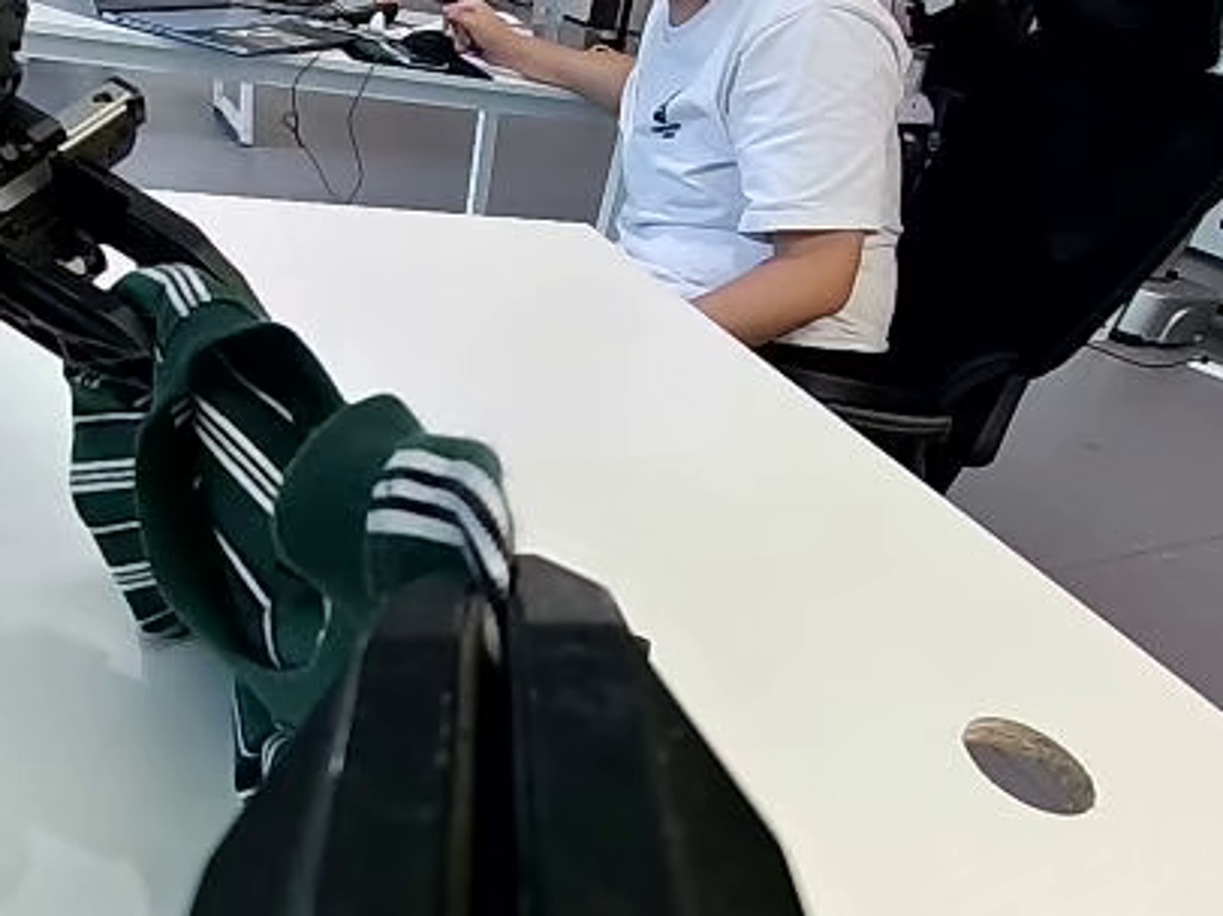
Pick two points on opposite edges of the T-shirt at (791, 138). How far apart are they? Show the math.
Real span ≈ 32.5 cm
Edges: (620, 129), (897, 145)
Apparent span = sqrt((897 - 620)^2 + (145 - 129)^2) = 277 px
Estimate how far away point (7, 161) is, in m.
0.277
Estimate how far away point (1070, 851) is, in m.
0.344
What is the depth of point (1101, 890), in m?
0.332
